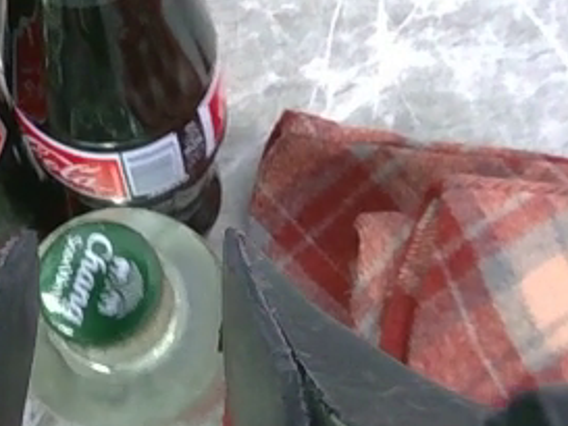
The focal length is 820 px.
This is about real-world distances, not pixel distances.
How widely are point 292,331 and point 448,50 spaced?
298mm

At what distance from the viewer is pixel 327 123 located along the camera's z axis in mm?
331

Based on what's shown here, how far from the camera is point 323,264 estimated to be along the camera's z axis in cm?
33.6

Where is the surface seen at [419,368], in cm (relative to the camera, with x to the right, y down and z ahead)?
(4.6, 5.4, 30.1)

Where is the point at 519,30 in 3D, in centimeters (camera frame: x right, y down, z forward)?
(10.4, -8.3, 38.2)

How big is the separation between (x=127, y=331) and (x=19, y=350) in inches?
1.57

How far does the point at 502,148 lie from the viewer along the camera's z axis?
14.41 inches

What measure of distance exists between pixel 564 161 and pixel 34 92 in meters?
0.244

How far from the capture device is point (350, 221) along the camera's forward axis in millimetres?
344

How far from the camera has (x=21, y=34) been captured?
167 mm

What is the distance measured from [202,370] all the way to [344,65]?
0.194m

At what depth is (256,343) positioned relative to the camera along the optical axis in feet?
0.321

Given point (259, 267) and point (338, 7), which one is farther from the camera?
point (338, 7)

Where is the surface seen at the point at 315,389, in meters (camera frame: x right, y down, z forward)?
(0.003, 0.017, 0.082)

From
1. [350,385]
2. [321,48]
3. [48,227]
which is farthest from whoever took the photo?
[321,48]

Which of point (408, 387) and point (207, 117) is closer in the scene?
point (408, 387)

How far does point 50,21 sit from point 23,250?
0.165 feet

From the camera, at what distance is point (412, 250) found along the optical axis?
315 millimetres

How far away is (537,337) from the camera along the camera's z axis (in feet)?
1.011

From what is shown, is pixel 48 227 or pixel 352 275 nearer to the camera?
pixel 48 227

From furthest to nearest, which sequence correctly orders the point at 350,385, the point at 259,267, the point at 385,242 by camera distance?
the point at 385,242 → the point at 259,267 → the point at 350,385

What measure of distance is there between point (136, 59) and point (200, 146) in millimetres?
50

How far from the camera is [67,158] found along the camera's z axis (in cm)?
20.2
